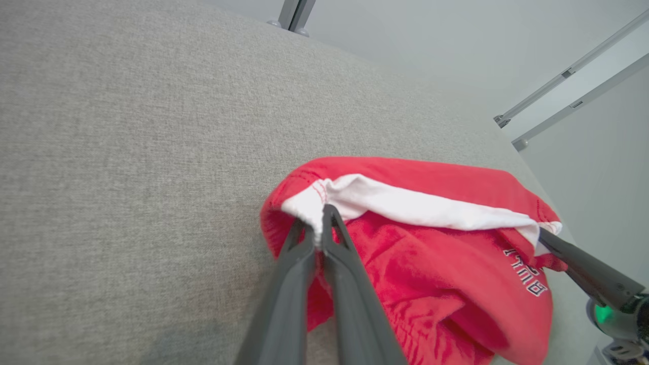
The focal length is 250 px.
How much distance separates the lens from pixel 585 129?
31.52 inches

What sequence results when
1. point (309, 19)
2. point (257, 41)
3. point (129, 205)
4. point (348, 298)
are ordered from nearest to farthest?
point (348, 298)
point (129, 205)
point (257, 41)
point (309, 19)

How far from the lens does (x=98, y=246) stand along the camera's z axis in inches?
4.12

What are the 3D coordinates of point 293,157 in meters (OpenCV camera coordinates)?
(-0.022, -0.013, 0.183)

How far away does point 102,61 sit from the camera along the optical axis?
0.501 feet

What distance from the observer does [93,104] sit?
134mm

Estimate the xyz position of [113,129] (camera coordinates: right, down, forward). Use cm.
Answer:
(-11.5, -2.6, 13.3)

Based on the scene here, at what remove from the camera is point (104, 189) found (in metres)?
0.116

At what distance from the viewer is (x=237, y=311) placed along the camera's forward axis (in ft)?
0.390

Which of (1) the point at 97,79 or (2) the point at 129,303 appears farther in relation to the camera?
(1) the point at 97,79

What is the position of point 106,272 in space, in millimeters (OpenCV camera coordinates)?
(-92, 41, 102)

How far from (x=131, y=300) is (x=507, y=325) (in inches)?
7.46

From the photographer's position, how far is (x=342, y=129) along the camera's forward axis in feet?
0.759

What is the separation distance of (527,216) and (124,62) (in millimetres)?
319

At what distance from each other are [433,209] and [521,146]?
1074 mm

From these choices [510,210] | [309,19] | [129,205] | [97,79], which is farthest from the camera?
[309,19]

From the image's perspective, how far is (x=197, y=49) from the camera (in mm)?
201

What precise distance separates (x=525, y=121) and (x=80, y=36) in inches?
49.50

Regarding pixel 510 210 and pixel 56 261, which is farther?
pixel 510 210

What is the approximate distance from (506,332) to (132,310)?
0.614ft

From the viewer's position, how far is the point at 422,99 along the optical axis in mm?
370

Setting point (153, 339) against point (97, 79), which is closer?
point (153, 339)

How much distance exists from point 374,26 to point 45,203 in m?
0.683
